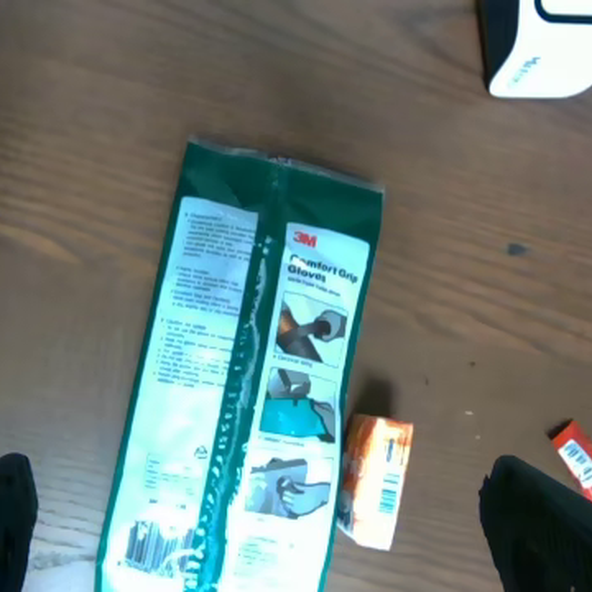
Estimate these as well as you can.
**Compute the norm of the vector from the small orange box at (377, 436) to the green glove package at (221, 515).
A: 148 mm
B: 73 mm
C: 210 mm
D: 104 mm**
D

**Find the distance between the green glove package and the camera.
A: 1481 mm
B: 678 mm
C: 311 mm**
C

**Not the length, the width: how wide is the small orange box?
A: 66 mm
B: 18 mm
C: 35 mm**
C

